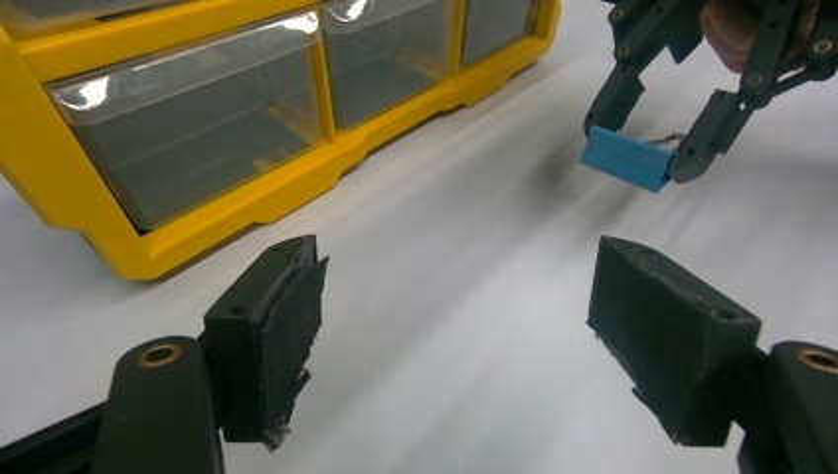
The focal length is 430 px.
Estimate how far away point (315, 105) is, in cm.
25.2
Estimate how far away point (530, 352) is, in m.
0.206
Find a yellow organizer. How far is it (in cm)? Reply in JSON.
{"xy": [192, 111], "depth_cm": 20.0}
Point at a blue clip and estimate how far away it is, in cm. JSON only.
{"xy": [623, 157], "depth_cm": 20.9}
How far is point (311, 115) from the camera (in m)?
0.254
